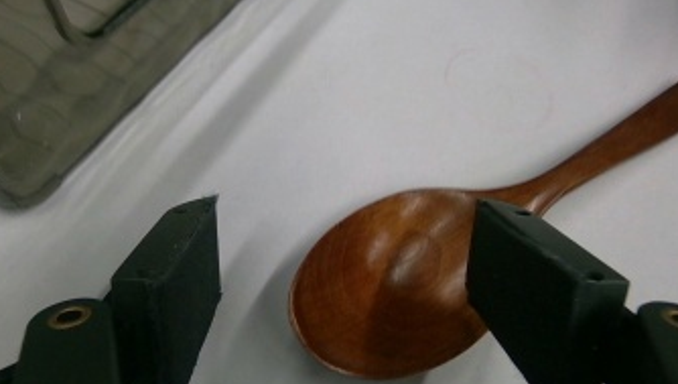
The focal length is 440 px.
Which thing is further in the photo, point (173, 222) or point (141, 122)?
point (141, 122)

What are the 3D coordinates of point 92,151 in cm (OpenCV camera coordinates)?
(-7.2, -1.2, 12.3)

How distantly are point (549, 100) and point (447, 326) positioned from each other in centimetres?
10.6

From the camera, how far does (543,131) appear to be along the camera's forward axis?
157mm

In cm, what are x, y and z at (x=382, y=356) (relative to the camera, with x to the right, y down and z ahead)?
(0.9, 3.6, 9.7)

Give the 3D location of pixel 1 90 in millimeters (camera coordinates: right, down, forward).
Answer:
(-71, -21, 87)

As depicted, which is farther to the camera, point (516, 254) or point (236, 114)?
point (236, 114)

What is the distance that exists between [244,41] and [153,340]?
0.120 meters

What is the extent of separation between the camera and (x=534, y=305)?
0.073 metres

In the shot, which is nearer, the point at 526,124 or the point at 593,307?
the point at 593,307

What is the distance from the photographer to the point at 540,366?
7.1 centimetres

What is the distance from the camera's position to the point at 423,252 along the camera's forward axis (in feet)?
0.339

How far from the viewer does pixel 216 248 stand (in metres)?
0.091

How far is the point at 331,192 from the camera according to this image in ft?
0.431

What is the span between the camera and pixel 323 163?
13.6cm

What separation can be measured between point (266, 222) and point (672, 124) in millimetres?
147

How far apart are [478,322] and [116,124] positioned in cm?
11.3

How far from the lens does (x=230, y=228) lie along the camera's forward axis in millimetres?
120

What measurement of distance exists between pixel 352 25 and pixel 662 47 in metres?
0.130

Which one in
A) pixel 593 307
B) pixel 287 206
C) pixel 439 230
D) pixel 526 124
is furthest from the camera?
pixel 526 124

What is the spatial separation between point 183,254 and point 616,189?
141 mm

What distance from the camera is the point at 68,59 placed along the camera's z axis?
99 millimetres

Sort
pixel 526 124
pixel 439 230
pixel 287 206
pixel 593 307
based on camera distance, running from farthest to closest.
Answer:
pixel 526 124
pixel 287 206
pixel 439 230
pixel 593 307
